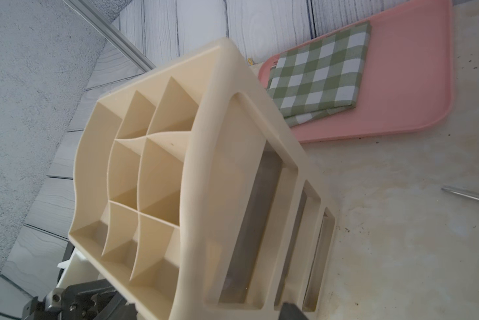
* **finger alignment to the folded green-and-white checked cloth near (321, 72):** right 19 cm, then up 7 cm
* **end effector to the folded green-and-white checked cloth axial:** 37 cm
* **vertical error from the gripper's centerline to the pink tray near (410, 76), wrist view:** up 7 cm
